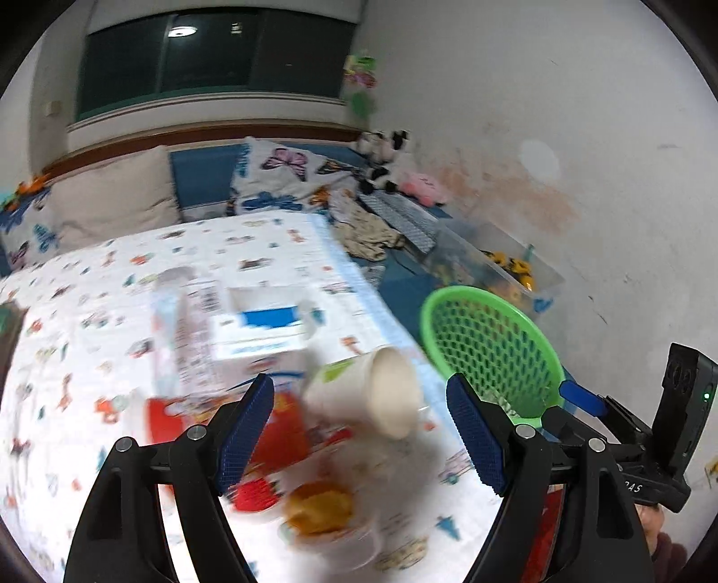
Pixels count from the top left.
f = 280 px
1. Find the depth of pixel (410, 82).
[A] 1.143 m [B] 0.645 m
A
2. Which of pixel (254, 246) or pixel (231, 376) is the shorter distance from the camera?
[A] pixel (254, 246) [B] pixel (231, 376)
B
3. pixel (545, 167) or pixel (293, 362) nearer to camera
[A] pixel (545, 167) [B] pixel (293, 362)
B
4. what depth is pixel (301, 97) at
[A] 2.219 m [B] 1.538 m [C] 3.202 m [D] 4.622 m
B
5. How far does the camera sit from pixel (478, 299)?
[A] 0.299 m [B] 0.468 m
B
